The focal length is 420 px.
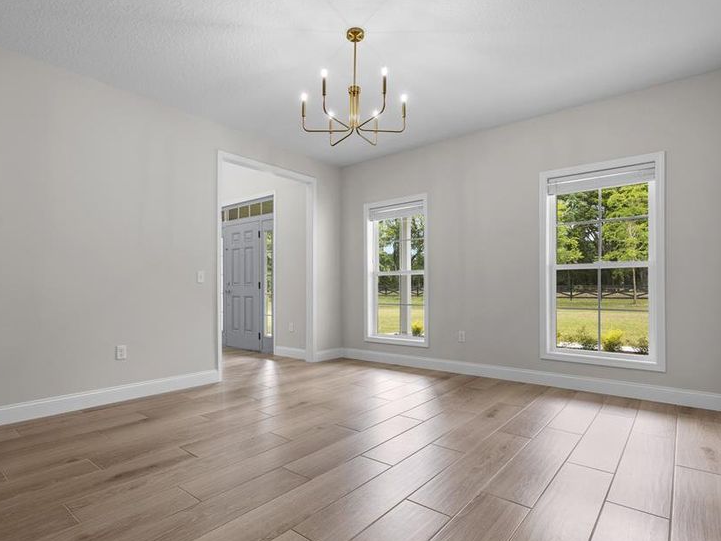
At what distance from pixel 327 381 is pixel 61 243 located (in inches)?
107

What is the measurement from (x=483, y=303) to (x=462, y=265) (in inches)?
19.5

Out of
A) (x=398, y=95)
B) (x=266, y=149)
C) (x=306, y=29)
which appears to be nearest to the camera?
(x=306, y=29)

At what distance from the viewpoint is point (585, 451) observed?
2.54 meters

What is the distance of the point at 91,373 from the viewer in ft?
10.9

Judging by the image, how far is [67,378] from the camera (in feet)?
10.5

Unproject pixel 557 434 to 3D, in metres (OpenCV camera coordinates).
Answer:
(1.30, 1.09, 2.82)

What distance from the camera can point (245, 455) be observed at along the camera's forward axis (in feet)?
7.88

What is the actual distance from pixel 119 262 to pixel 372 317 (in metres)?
3.24

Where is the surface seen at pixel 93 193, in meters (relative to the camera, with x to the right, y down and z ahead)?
(-2.25, -0.65, 3.42)

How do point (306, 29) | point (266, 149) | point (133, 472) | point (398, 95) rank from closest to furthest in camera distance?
point (133, 472), point (306, 29), point (398, 95), point (266, 149)

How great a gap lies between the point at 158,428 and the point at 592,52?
4.16m

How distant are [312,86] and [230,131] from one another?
1.36 meters

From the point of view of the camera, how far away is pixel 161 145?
3915 mm

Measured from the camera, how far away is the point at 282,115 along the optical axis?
4.24 m

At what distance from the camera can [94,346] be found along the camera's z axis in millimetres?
3361

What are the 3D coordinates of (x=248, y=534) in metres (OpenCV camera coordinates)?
(-0.45, 1.05, 1.62)

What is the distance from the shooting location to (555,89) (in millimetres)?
3800

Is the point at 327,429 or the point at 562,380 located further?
the point at 562,380

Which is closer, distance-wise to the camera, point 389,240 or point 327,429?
point 327,429

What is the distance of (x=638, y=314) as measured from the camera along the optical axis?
3.92 m

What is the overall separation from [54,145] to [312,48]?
2.16 m

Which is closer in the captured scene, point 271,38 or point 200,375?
point 271,38
